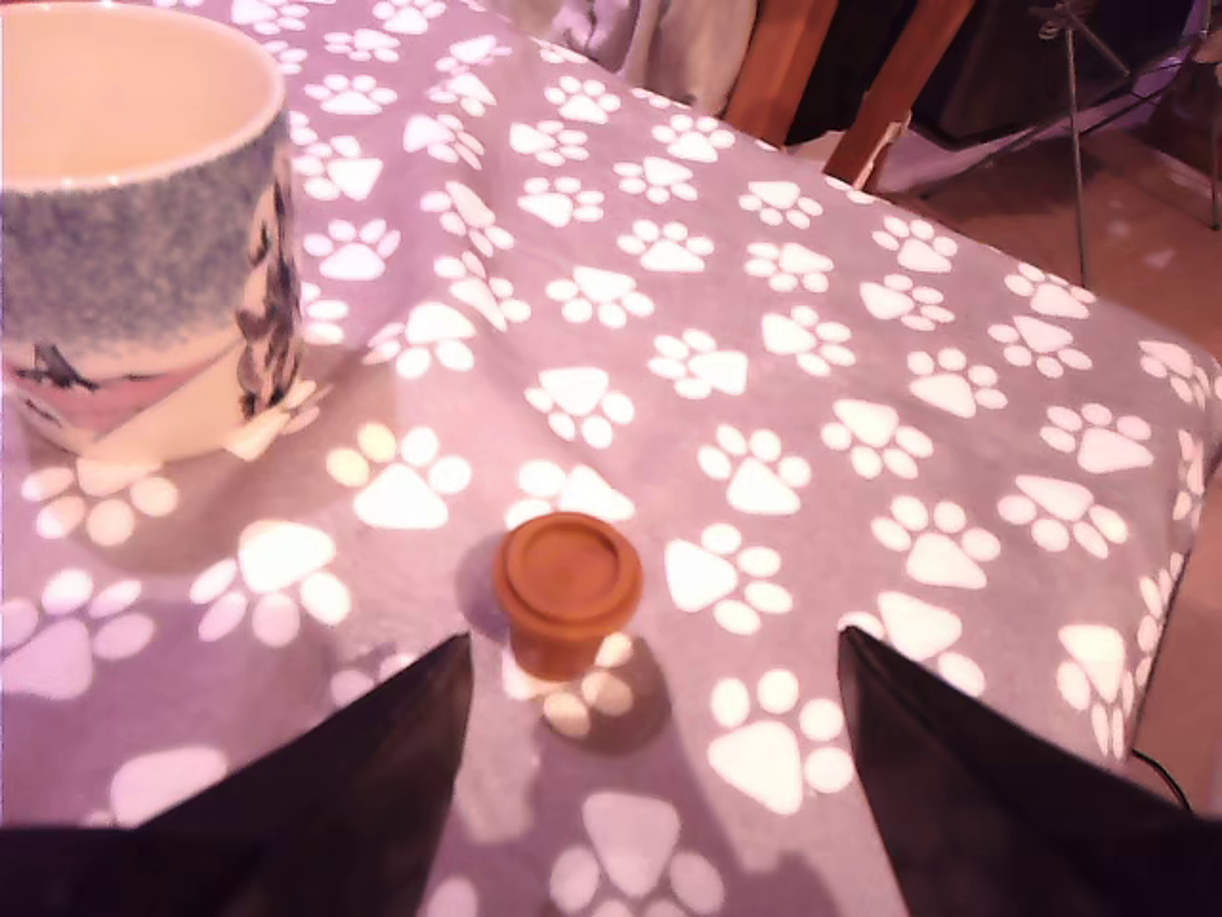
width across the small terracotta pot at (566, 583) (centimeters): 2.9
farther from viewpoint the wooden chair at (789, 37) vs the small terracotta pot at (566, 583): wooden chair
